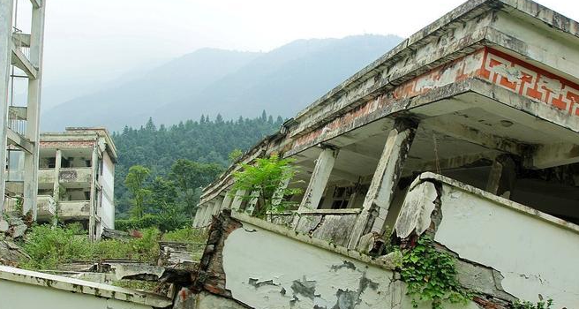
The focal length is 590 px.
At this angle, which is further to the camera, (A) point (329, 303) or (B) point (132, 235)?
(B) point (132, 235)

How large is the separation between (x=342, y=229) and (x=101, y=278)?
137 inches

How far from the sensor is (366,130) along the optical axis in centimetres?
893

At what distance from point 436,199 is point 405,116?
2.09 metres

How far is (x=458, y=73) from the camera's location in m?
6.59

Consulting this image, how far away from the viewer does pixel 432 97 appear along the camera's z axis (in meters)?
6.76

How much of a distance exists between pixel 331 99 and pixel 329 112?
0.25 metres

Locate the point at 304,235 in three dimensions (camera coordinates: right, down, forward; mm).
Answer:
(132, 731, 5345)

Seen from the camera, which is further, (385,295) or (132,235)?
(132,235)

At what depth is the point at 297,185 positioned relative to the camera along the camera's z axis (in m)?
17.3

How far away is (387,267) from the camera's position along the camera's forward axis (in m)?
5.55

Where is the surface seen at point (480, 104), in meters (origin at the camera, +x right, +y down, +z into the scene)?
(2.11, -0.55, 6.45)

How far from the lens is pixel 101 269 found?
11032 mm

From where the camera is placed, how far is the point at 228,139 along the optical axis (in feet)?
224

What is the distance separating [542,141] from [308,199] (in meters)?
4.00

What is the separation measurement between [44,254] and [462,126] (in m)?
10.8

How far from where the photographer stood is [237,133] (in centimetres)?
7061

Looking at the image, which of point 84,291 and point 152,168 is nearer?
point 84,291

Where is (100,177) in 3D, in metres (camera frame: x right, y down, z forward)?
(-13.37, 1.65, 42.08)

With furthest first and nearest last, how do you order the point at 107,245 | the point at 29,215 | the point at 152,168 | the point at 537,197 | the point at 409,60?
the point at 152,168 → the point at 29,215 → the point at 107,245 → the point at 537,197 → the point at 409,60

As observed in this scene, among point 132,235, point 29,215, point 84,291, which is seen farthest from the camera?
point 132,235

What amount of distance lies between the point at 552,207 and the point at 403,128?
463cm

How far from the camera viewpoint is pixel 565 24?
636cm
